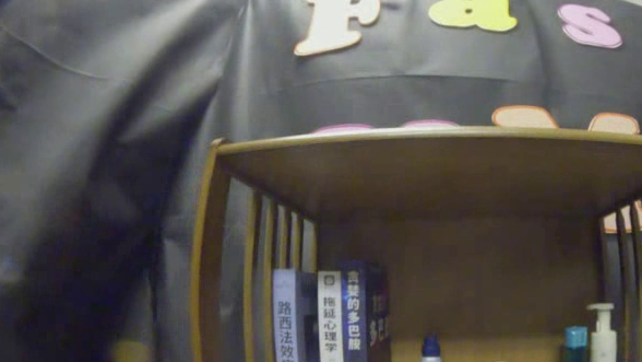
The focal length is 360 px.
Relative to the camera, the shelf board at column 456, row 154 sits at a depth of 0.35 metres.
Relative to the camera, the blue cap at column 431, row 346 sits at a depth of 0.45 metres.
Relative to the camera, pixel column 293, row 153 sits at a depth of 0.39 metres.
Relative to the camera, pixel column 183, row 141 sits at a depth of 0.82 metres.
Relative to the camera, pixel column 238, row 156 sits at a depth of 0.40 metres.
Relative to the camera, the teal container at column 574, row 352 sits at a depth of 0.38 metres.
